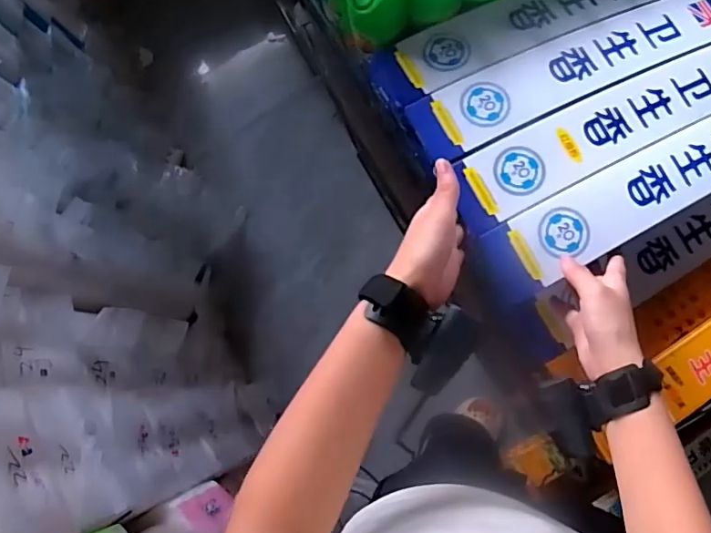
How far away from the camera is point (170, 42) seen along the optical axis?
1.635 m

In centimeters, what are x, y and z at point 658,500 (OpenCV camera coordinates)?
(21.2, 16.9, 33.4)

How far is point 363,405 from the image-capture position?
38.8 cm

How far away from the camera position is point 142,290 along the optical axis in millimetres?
979

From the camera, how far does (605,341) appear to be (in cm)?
39.9

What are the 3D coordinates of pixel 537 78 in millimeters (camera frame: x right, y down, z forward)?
(171, -190, 513)

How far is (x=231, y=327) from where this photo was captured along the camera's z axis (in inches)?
56.62

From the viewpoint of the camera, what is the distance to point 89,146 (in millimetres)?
1120

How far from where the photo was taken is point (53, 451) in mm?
543

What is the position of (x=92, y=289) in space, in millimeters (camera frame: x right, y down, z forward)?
(-418, 25, 812)

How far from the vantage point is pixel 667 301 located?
0.541 m

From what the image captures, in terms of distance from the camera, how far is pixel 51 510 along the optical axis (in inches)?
18.47
